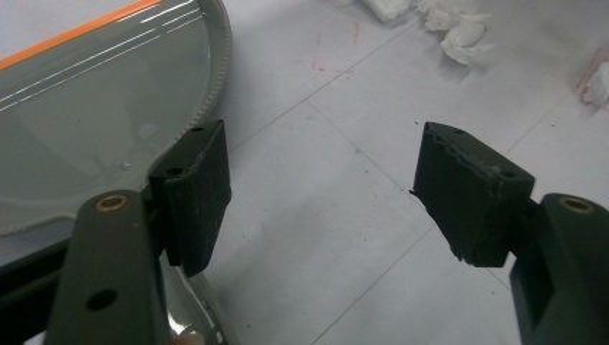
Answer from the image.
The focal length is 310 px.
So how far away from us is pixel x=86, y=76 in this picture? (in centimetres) around 18.5 cm
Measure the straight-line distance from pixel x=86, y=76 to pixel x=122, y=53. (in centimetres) around 2.5 cm
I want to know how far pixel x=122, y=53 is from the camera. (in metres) around 0.192 m
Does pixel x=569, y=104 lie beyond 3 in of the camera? yes
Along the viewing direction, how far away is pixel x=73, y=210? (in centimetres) around 15.1 cm
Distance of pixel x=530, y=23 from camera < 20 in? yes
